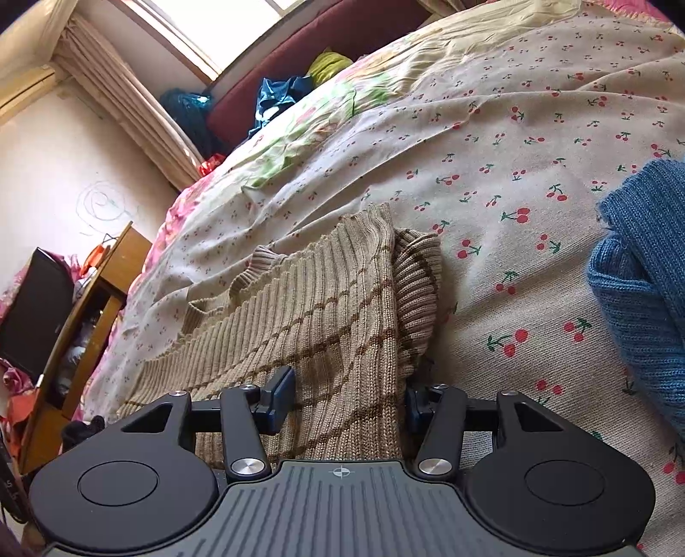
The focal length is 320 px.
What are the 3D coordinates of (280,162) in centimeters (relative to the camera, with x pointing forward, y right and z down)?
(51.9, -11.0, -23.4)

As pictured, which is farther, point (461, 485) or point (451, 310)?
point (451, 310)

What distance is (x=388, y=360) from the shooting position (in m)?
0.123

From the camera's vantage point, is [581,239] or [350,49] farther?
[350,49]

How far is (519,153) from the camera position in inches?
7.63

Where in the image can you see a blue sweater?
(642,274)

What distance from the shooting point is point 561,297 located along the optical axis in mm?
125

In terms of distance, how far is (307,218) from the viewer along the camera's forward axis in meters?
0.329

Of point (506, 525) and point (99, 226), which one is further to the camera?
point (99, 226)

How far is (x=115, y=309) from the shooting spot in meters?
1.251

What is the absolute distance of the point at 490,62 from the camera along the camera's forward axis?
300mm

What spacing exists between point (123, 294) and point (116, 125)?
170.7 centimetres

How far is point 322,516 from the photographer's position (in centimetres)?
4.4

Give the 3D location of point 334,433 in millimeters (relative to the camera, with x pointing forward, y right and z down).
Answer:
(117, -3, 54)

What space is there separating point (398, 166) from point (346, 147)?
10.7 centimetres

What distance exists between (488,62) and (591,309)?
0.375 metres

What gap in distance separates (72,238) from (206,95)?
1.407 metres

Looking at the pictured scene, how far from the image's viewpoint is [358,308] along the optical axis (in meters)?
0.155
